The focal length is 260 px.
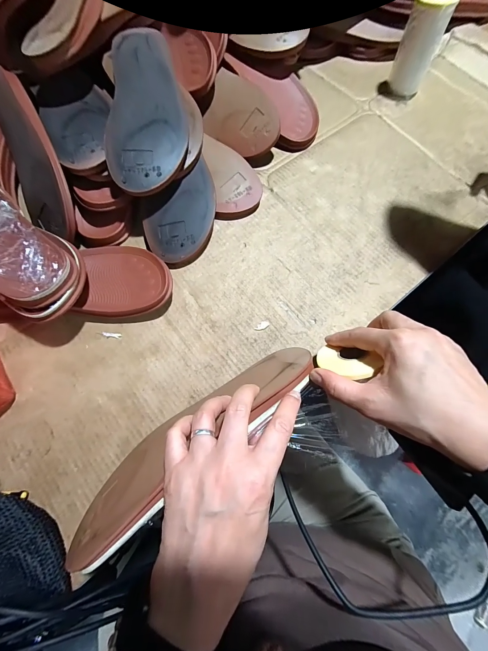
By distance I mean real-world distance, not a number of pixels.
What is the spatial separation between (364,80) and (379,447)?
1.987 feet

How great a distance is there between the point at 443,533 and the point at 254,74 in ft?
4.46

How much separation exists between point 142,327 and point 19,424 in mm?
172

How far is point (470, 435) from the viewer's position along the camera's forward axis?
17.0 cm

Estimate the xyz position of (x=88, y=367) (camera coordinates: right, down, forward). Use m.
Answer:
(-0.189, 0.051, 0.316)

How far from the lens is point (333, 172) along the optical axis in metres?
0.40

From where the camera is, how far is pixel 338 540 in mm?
341

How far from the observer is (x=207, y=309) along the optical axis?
337 millimetres

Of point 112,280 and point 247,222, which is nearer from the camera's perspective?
point 112,280

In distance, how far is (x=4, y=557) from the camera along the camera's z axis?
0.23 m

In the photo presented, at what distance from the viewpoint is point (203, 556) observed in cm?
16.0

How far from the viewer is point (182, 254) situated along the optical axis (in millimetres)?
341

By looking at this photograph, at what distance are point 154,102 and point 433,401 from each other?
44.9 cm

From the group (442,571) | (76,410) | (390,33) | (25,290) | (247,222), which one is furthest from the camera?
(442,571)

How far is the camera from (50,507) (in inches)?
10.47

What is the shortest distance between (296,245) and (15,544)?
0.44 m

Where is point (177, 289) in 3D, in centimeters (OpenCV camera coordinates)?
(-8.8, -4.7, 34.4)

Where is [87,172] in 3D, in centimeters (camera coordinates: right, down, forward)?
(-20.2, -19.7, 33.4)

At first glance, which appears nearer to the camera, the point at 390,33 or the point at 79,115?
the point at 79,115

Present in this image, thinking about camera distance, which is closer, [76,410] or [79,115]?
[76,410]

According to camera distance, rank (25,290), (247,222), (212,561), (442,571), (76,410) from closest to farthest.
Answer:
(212,561)
(25,290)
(76,410)
(247,222)
(442,571)

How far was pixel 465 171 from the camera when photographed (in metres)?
0.40

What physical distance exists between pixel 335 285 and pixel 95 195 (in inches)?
13.42
